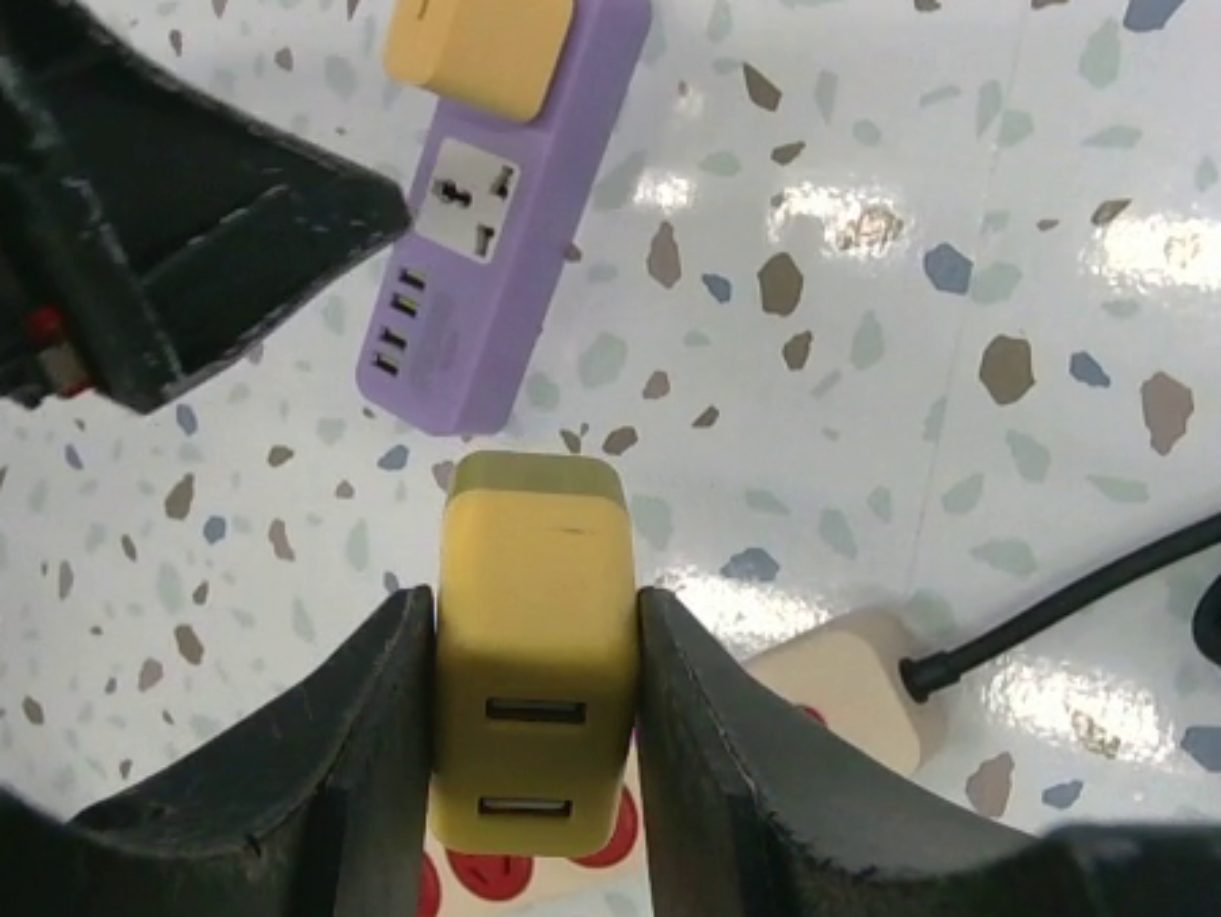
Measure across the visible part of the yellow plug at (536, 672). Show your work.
Physical span ≈ 5.5 cm
Edge pixels: (527, 853), (548, 457)
Apparent span = √((548 − 527)² + (853 − 457)²) = 397 px
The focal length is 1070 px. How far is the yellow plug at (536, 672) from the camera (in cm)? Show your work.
Distance from the camera = focal length × physical span ÷ apparent span = 1070 × 5.5 ÷ 397 = 14.8 cm
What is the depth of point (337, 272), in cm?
24.8
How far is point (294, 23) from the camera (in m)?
0.43
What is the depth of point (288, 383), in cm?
44.3
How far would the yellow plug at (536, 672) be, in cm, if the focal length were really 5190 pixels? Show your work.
Distance from the camera = focal length × physical span ÷ apparent span = 5190 × 5.5 ÷ 397 = 71.9 cm
